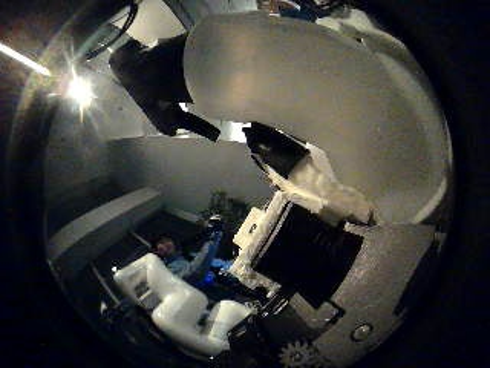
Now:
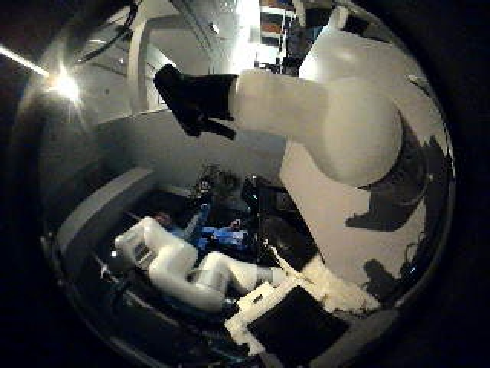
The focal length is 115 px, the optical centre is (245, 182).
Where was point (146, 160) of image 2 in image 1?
[154, 181]
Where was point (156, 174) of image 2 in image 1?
[164, 197]
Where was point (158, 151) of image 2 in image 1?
[168, 174]
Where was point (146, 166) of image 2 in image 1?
[154, 188]
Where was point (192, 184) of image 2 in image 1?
[200, 210]
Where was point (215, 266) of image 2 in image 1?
[228, 316]
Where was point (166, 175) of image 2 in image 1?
[174, 199]
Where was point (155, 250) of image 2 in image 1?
[159, 293]
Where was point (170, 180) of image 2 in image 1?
[178, 204]
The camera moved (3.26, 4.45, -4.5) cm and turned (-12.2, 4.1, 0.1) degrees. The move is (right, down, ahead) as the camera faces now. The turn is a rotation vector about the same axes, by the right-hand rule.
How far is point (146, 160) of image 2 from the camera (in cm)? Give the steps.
In image 1: (154, 181)
Lens distortion: too large to triangulate
Estimated depth ≈ 202.9 cm
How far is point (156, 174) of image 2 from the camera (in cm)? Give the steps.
In image 1: (164, 197)
Lens distortion: too large to triangulate
Estimated depth ≈ 220.5 cm
